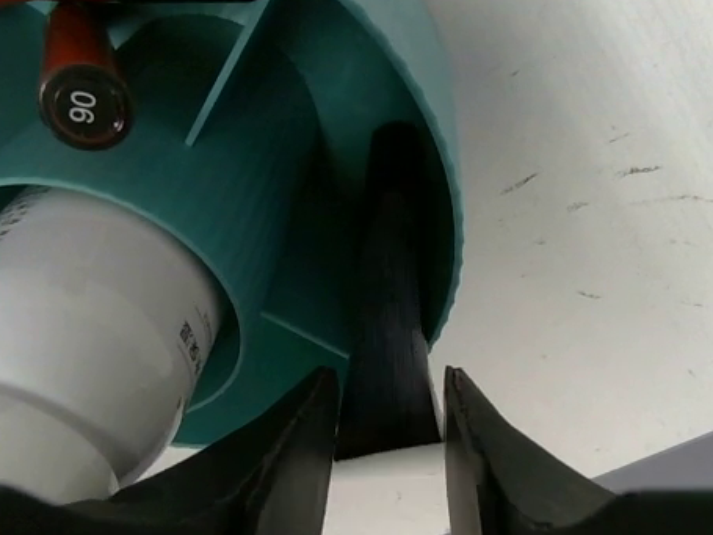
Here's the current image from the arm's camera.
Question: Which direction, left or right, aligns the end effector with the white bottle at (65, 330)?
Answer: left

